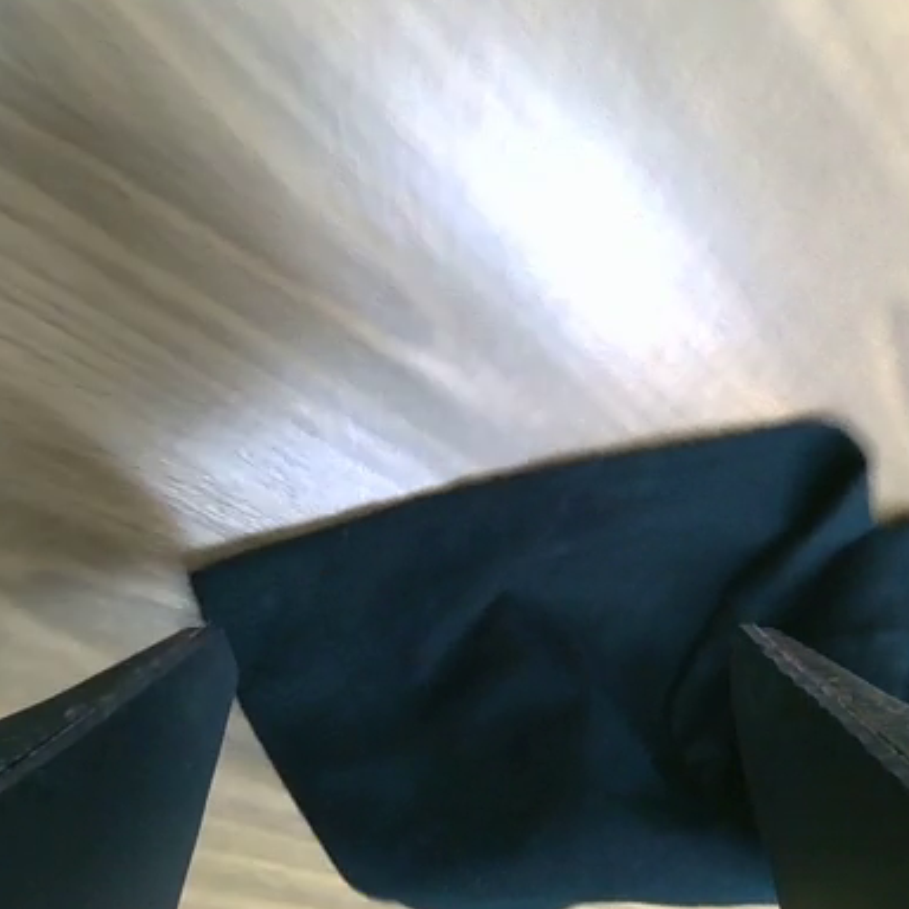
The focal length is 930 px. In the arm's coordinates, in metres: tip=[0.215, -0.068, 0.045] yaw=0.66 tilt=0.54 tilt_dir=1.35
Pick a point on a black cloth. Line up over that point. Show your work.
Black cloth: pixel (486, 685)
Spot straight below the gripper: (402, 537)
Offset right in the picture ~ 0.016 m
Offset up in the picture ~ -0.041 m
Picture right, in the arm's axes = (cos(yaw), sin(yaw)) = (cos(0.66), sin(0.66)) = (0.790, 0.613)
Picture up, in the arm's axes = (-sin(yaw), cos(yaw)) = (-0.613, 0.790)
Move = offset right * picture right + offset up * picture up = 0.016 * (0.790, 0.613) + (-0.041) * (-0.613, 0.790) = (0.038, -0.023) m
Target = tip + move = (0.215, -0.068) + (0.038, -0.023) = (0.253, -0.091) m
Length of the move = sqrt(0.038**2 + (-0.023)**2) = 0.044 m
Lined up before the move (within 0.02 m)? 0.044 >= 0.02, so no
